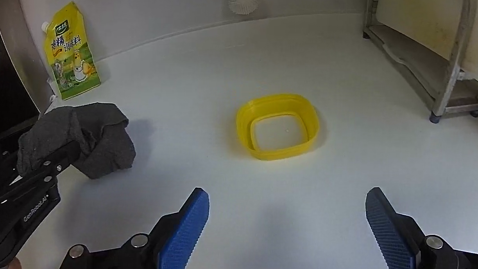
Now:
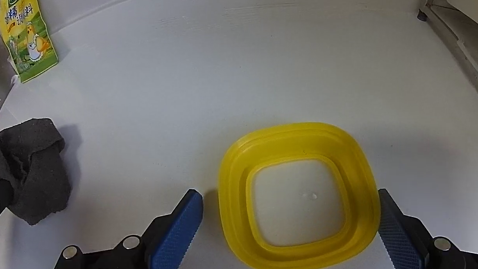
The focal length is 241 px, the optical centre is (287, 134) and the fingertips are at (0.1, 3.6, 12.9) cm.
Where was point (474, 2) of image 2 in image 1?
[390, 16]
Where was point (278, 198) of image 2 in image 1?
[269, 132]
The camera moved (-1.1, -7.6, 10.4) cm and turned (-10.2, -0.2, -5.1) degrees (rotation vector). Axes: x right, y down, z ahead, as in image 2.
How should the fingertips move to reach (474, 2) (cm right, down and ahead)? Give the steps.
Match in image 1: (390, 16)
Lens distortion: too large to triangulate
Depth ~ 14.6 cm
Right of the camera ~ 17.2 cm
Down from the camera ~ -12.1 cm
Offset = (right, down, depth) - fingertips = (17.2, -12.1, 14.6) - (0.1, 3.6, 12.9) = (17.1, -15.7, 1.7) cm
Is that point where the fingertips would close? no
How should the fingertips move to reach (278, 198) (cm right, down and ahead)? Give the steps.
Match in image 1: (269, 132)
Lens distortion: small
Corrected for the turn = (269, 132) rotated by (10.2, 0.2, 5.1) degrees = (272, 87)
Disparity in y = 87 - 198 = -111 px
Pixels from centre = 87 - 134 = -47 px
Depth = (focal length * move down - pixels from centre * move ahead) / disparity = (241 * (-7.6) - (-47) * 10.4) / (-111) = (-1831.6 - (-488.8)) / (-111) = -1342.8 / (-111) = 12.1 cm
Right of the camera = (x - centre x) * depth / focal length = (278 - 287) * 12.1 / 241 = -0.5 cm
Down from the camera = (y - centre y) * depth / focal length = (198 - 134) * 12.1 / 241 = 3.2 cm
Offset = (right, down, depth) - fingertips = (-0.5, 3.2, 12.1) - (0.1, 3.6, 12.9) = (-0.6, -0.4, -0.8) cm
Is that point where the fingertips would close? yes
